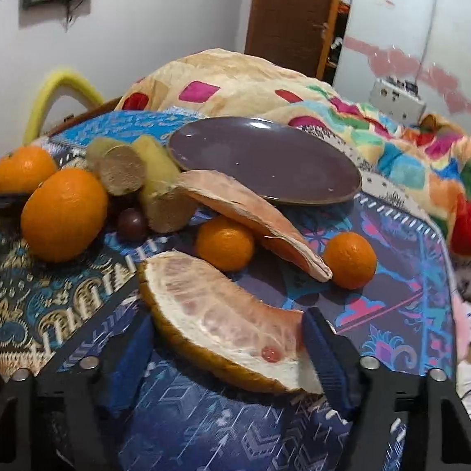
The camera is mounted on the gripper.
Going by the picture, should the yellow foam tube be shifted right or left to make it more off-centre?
Left
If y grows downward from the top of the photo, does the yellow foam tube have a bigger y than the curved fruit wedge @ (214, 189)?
No
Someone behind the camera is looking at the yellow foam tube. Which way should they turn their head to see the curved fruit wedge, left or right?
Right
